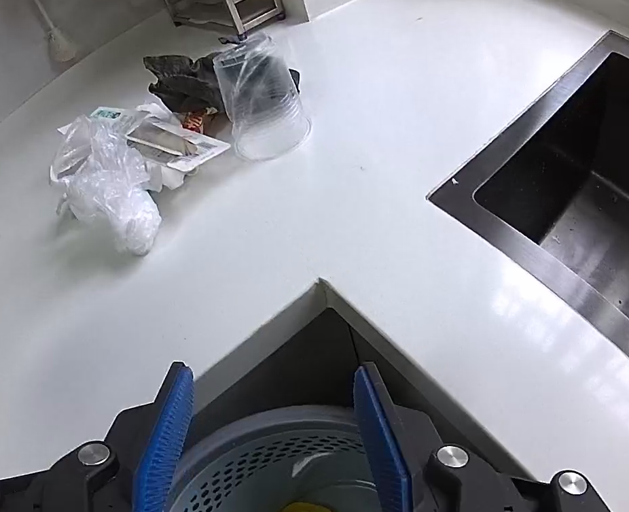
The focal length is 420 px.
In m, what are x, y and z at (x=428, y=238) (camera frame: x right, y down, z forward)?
(0.075, -0.012, 0.268)

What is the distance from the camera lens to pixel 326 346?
0.33m

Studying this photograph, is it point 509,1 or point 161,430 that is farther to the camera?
point 509,1

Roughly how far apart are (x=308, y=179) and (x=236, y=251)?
81 millimetres

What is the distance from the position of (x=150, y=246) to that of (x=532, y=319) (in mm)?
277

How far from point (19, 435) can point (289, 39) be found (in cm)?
51.8

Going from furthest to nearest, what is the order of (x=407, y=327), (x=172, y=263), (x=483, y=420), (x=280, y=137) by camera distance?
(x=280, y=137), (x=172, y=263), (x=407, y=327), (x=483, y=420)

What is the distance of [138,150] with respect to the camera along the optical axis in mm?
327

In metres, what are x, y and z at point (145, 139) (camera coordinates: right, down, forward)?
(-0.147, -0.105, 0.337)

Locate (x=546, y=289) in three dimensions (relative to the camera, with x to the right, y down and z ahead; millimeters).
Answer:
(144, 18, 229)

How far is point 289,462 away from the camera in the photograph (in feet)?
1.16

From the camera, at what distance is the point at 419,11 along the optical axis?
478 millimetres

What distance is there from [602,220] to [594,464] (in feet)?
1.37

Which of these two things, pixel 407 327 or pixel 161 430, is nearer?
pixel 161 430

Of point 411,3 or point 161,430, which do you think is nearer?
point 161,430

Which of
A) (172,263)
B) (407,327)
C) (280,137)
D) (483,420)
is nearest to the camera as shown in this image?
(483,420)

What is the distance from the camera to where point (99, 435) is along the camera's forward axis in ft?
0.74

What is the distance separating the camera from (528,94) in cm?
34.0

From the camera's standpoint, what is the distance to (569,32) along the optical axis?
0.40 m

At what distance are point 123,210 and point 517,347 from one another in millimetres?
281

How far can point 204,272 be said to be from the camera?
288mm

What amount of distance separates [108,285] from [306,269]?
0.16 m

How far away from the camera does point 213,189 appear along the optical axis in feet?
1.11
